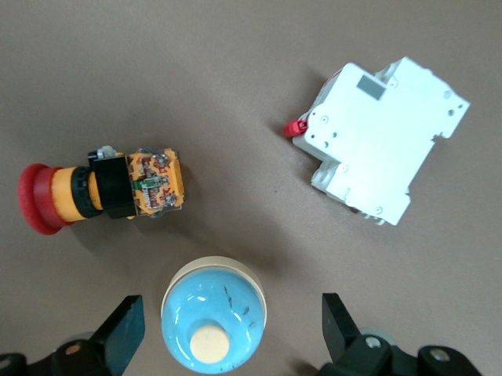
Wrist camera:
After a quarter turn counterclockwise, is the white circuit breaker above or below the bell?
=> above
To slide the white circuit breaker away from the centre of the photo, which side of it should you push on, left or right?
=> left
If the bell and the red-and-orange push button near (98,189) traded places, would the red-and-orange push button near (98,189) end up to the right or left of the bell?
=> right
